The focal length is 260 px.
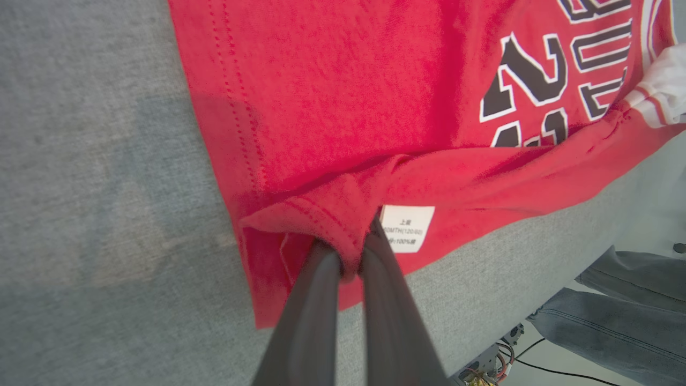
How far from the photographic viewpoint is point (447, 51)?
0.411 feet

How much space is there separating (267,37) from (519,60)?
5.42 inches

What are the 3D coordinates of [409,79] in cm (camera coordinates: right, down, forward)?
(3.1, -4.9, 12.1)

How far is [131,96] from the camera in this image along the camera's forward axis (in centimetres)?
8.4

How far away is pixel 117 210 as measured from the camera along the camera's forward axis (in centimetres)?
8.7

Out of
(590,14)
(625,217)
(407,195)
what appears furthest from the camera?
(625,217)

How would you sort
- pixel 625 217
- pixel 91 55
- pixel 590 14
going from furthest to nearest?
pixel 625 217
pixel 590 14
pixel 91 55

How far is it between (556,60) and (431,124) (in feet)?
0.338

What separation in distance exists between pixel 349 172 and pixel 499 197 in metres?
0.092

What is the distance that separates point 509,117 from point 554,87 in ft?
0.149

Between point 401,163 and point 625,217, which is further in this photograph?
point 625,217

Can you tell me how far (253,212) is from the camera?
103 mm

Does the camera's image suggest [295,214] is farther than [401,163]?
No

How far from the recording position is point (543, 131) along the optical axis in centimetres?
16.6

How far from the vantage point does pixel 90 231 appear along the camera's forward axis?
0.279ft

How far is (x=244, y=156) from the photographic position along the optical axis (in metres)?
0.099

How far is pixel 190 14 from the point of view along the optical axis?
85mm

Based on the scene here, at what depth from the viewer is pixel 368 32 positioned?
10.9cm

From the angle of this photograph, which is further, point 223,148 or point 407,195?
point 407,195

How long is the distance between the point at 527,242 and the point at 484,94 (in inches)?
4.78

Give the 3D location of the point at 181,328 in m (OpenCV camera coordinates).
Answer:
(-0.064, 0.058, 0.102)

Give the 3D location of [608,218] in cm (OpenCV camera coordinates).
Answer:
(27.8, 3.6, 26.2)
